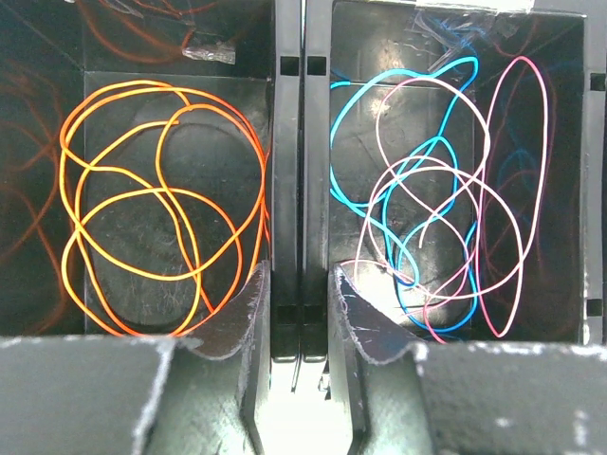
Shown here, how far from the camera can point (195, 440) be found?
0.095ft

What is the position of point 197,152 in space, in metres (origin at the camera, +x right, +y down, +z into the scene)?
(-0.063, -0.045, 0.214)

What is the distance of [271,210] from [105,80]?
6.09 inches

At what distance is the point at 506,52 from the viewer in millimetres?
183

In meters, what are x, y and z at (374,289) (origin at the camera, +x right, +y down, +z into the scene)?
(0.040, 0.035, 0.221)

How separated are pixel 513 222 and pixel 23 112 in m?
0.25

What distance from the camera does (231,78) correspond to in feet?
0.70

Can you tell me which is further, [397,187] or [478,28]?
[397,187]

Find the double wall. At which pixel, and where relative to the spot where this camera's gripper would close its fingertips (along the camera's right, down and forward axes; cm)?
(302, 142), offset (0.0, -4.7, -2.4)

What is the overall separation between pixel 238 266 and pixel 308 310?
12.2cm

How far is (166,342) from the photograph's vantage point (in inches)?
1.35

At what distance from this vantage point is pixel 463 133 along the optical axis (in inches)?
8.83

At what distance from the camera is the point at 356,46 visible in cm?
17.8

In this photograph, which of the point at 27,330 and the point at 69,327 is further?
the point at 69,327

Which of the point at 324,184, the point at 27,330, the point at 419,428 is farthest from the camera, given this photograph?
the point at 27,330

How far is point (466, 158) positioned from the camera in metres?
0.23

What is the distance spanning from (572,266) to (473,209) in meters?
0.07

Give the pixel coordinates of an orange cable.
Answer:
(162, 213)

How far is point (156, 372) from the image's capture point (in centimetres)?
3.2
